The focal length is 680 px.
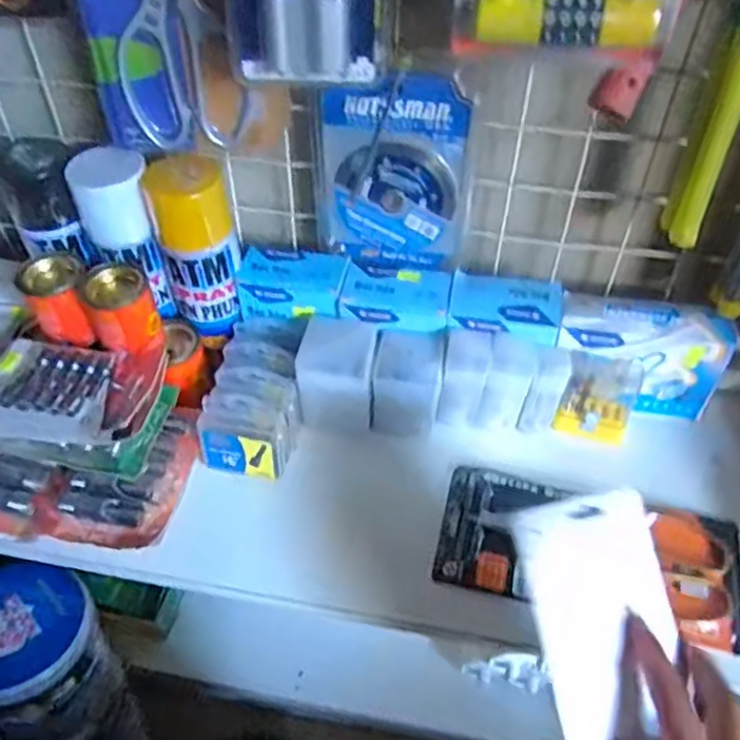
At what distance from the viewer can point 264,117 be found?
510mm

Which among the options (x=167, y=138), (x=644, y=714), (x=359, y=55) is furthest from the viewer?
(x=167, y=138)

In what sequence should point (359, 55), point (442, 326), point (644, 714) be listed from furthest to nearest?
point (442, 326)
point (359, 55)
point (644, 714)

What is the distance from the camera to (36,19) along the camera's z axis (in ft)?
1.817

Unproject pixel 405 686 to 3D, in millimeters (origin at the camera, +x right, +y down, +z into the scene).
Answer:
(40, 357, 765)

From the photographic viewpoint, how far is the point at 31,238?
591 mm

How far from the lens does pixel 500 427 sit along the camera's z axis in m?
0.612

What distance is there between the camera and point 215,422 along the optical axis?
56.8 cm

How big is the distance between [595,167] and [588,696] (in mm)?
406

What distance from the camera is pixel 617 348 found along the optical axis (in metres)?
0.571

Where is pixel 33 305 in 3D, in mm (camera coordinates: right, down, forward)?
(-289, -56, 582)

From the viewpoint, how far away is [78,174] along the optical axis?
1.814 feet

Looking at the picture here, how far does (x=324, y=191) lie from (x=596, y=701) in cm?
43.0

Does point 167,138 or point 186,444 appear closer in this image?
point 167,138

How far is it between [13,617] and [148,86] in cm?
43.0

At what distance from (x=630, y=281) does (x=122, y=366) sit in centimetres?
46.4

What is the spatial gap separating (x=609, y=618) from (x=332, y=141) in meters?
0.403

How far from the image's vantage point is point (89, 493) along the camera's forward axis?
0.542 metres

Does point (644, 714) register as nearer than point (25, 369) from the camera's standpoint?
Yes

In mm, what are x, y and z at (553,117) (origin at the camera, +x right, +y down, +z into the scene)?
(149, -204, 550)

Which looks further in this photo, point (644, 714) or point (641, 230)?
point (641, 230)

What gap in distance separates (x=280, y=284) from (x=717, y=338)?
0.368 metres

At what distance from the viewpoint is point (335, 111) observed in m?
0.532
